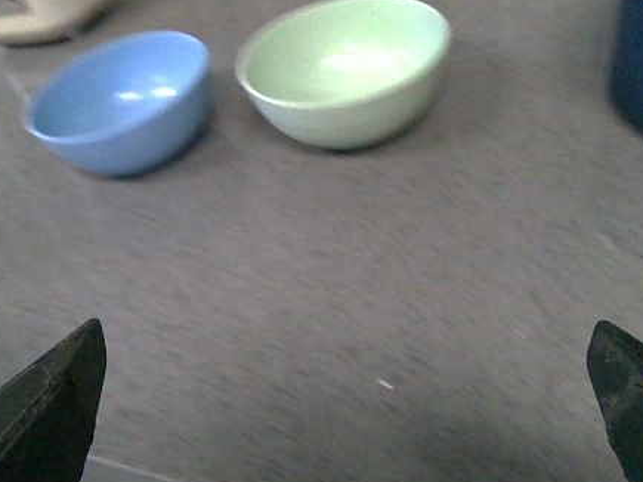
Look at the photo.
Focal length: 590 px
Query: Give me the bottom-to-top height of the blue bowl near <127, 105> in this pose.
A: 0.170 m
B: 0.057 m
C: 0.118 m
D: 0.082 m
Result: B
